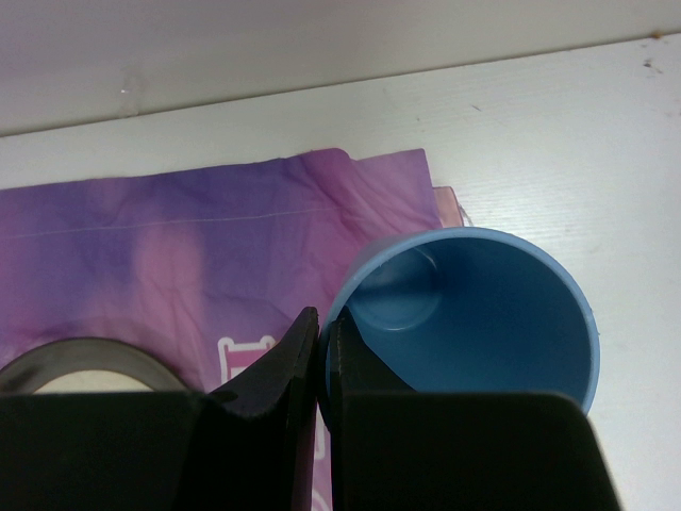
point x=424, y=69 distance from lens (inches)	13
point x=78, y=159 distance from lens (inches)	14
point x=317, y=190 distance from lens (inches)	13
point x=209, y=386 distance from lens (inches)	13
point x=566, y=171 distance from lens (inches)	13
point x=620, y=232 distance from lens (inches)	12
